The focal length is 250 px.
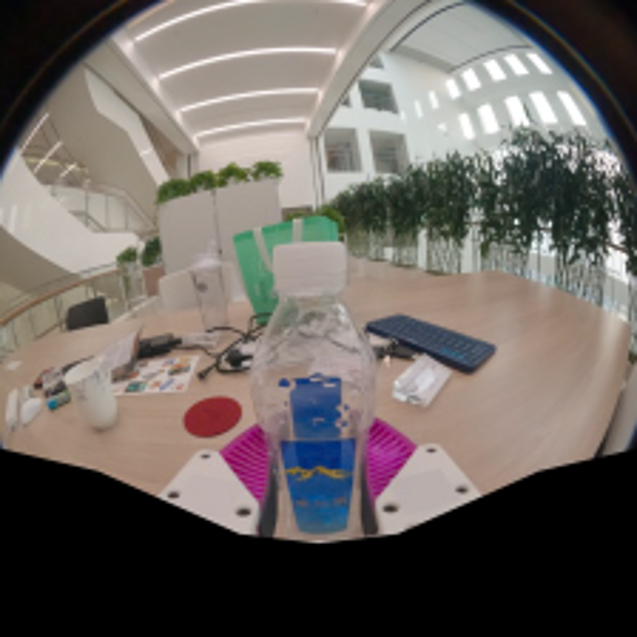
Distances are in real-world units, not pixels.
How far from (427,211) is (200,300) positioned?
298.8 cm

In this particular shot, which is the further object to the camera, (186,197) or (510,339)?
(186,197)

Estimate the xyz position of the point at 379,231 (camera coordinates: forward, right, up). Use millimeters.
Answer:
(3915, 997, 1429)

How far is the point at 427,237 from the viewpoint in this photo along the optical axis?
2902 mm

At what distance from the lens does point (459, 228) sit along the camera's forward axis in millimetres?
2380

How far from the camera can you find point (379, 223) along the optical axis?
151.20 inches

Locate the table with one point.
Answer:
(527,399)

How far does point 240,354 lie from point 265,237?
0.298 m

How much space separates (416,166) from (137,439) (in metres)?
3.575

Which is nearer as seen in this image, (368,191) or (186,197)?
(186,197)

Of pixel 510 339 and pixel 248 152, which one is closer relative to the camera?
pixel 510 339

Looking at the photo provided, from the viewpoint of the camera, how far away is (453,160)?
2070 mm

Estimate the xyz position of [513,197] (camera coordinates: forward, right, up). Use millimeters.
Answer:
(1596, 1863, 1152)

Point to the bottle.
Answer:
(314, 399)

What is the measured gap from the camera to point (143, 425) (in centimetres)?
27.2

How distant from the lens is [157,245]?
8.891 ft

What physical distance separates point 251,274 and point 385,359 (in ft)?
1.293

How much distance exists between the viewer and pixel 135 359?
1.529 feet

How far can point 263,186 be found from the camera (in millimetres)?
2640
